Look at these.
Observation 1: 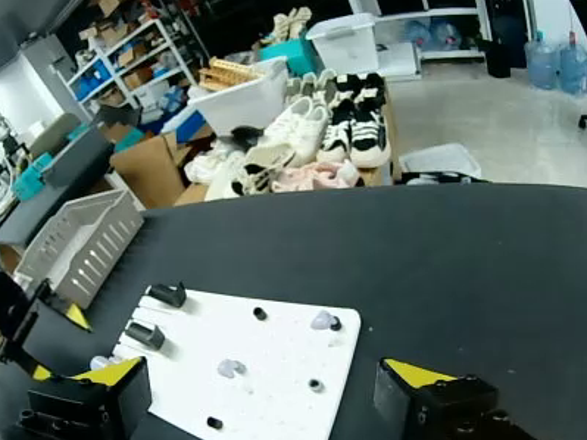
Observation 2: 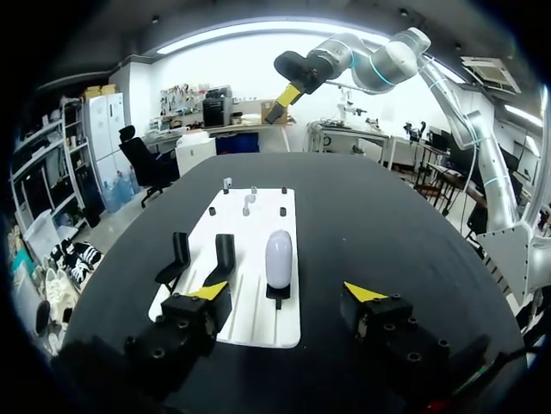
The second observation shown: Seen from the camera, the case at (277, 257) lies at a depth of 146 millimetres.
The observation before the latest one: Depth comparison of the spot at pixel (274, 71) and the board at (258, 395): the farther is the spot at pixel (274, 71).
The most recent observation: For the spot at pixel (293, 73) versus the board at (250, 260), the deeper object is the spot at pixel (293, 73).
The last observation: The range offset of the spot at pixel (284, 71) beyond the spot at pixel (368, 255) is 66 millimetres.
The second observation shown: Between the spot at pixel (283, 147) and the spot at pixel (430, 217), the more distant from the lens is the spot at pixel (283, 147).
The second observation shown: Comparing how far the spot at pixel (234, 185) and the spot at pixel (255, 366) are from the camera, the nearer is the spot at pixel (255, 366).
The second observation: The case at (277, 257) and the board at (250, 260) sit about 75 millimetres from each other.
